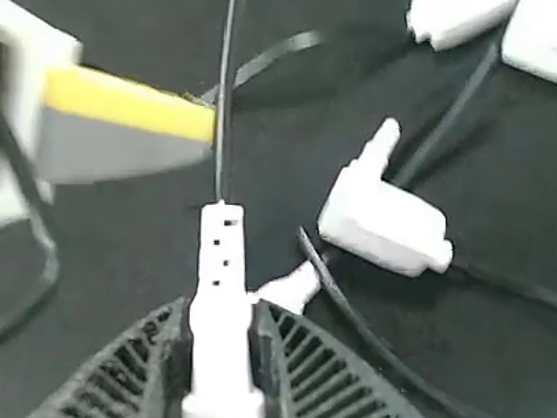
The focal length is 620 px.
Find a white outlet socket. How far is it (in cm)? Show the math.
Position in the image: (387, 219)
Endpoints: (340, 170), (446, 223)
Size in pixels = sqrt((446 - 340)^2 + (223 - 170)^2) = 119 px
True size: about 5.0 cm
Depth = focal length * true size / size in pixels = 620 * 5.0 / 119 = 26.1 cm
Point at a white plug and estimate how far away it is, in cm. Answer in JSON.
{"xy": [217, 363], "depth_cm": 12.4}
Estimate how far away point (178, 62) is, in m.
0.340
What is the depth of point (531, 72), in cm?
31.6
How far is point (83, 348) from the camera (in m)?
0.274
